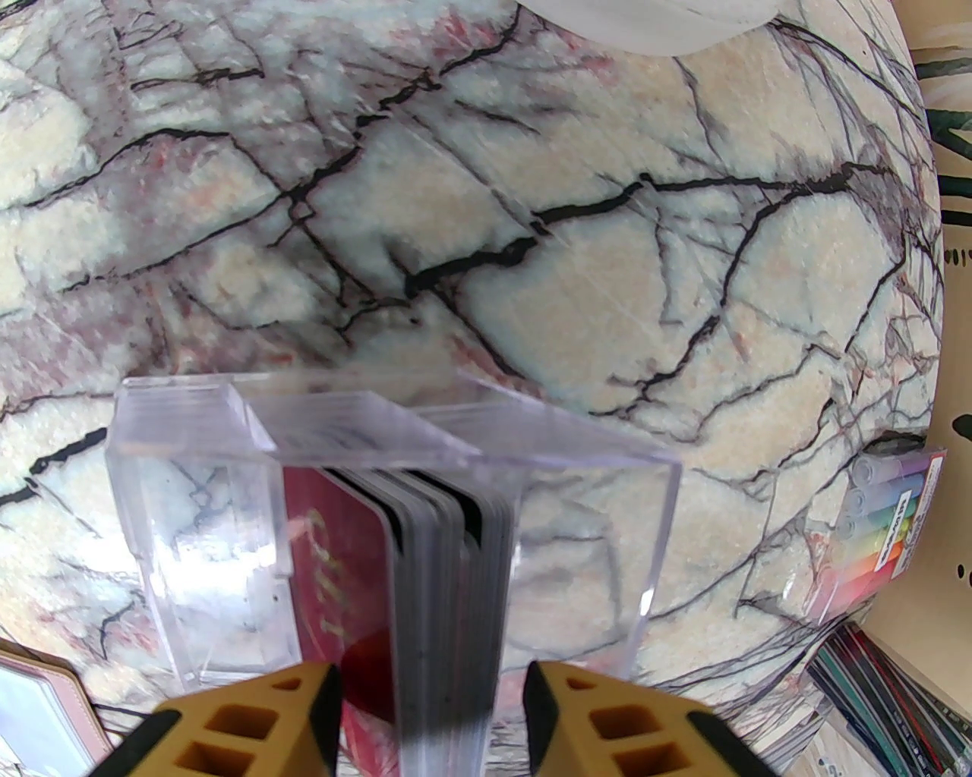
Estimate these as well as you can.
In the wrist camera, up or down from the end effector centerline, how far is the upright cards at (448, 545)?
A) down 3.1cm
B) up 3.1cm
B
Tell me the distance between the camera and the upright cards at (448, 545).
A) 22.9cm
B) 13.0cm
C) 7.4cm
C
